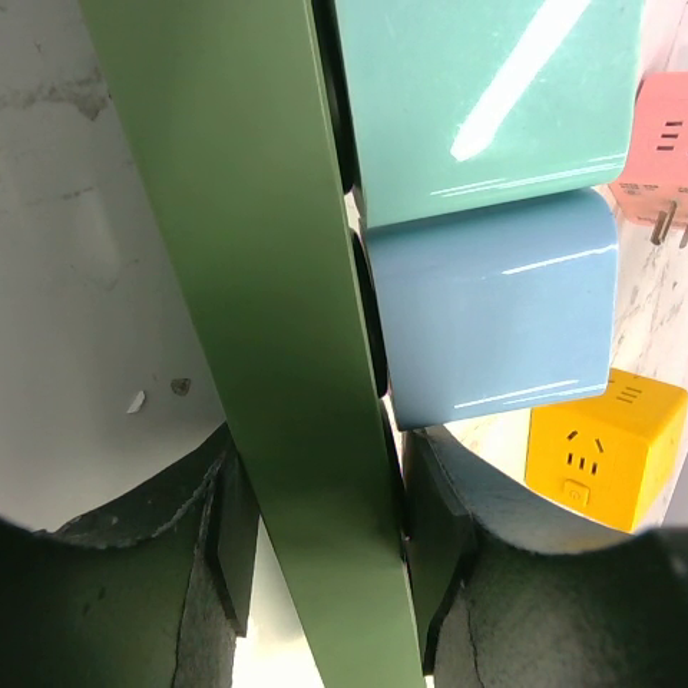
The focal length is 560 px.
Operator: The light blue charger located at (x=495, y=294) is where the green strip has to end up. Which way does it move, left or right?
Robot: right
Operator: The light blue charger wider than 80 mm?
Robot: nope
Operator: Image-space vertical direction needed to move the green strip onto the light blue charger: up or down?
Robot: down
